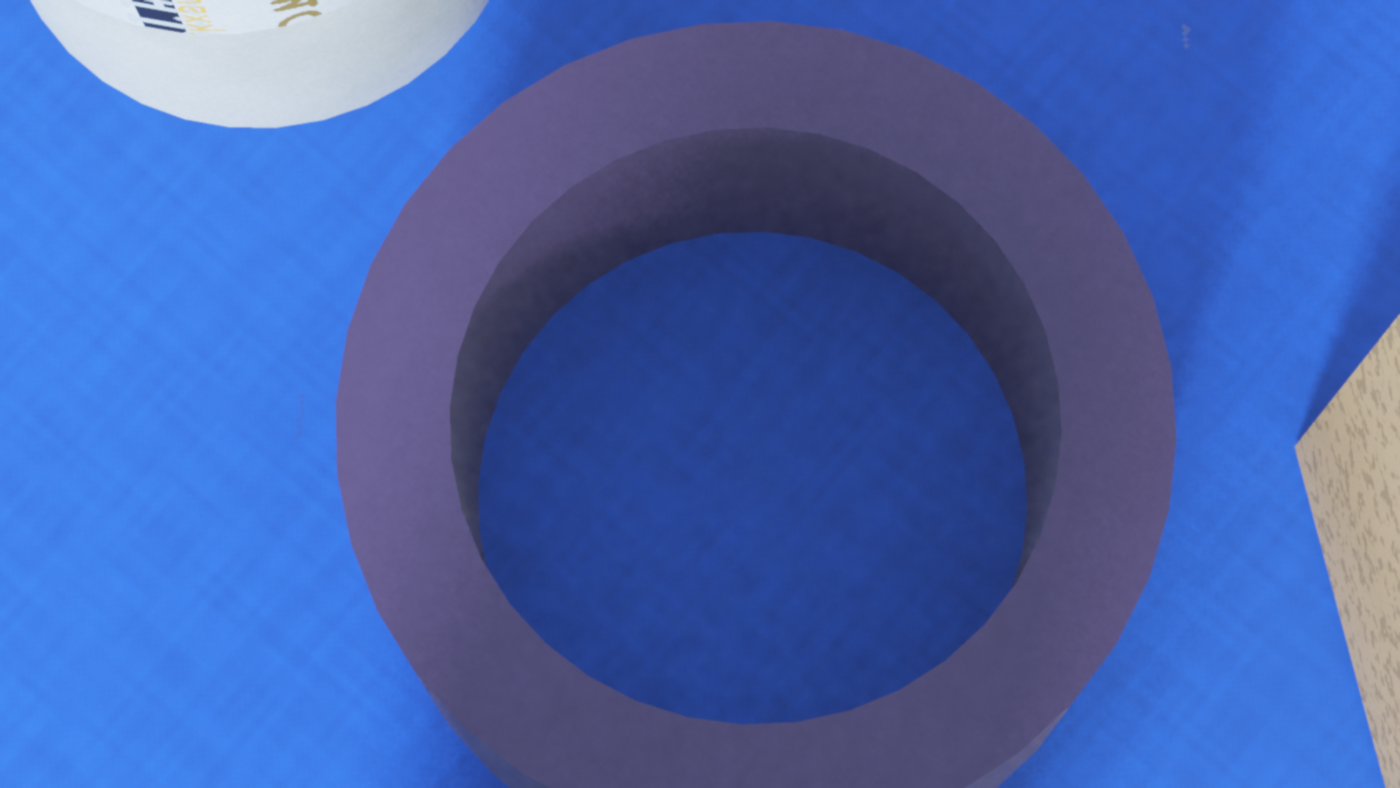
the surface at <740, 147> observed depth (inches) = 17
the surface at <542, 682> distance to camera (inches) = 16
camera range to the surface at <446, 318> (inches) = 16
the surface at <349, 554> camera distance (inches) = 18
